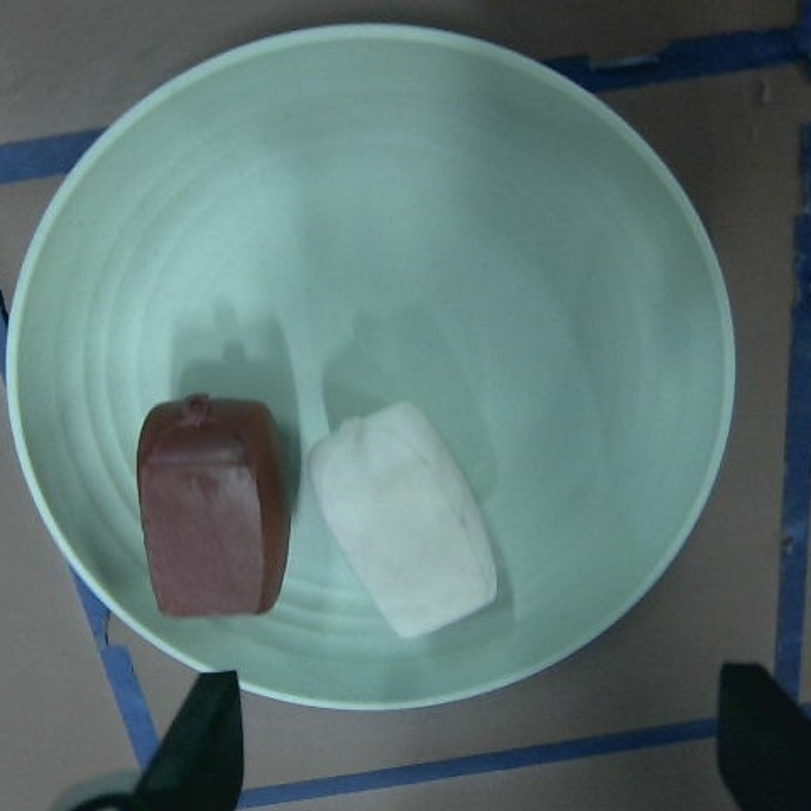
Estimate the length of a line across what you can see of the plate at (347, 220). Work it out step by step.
Actual size ≈ 19.2 cm
Edge pixels: (9, 366), (732, 366)
Size in pixels = 732 - 9 = 723 px
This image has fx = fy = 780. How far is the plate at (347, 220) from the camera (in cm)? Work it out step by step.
Depth = focal length · actual size / size in pixels = 780 · 19.2 / 723 = 20.7 cm
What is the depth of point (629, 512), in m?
0.244
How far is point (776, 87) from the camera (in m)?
0.215
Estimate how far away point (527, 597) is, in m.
0.257
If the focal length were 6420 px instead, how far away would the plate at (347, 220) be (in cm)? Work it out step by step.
Depth = focal length · actual size / size in pixels = 6420 · 19.2 / 723 = 170.5 cm
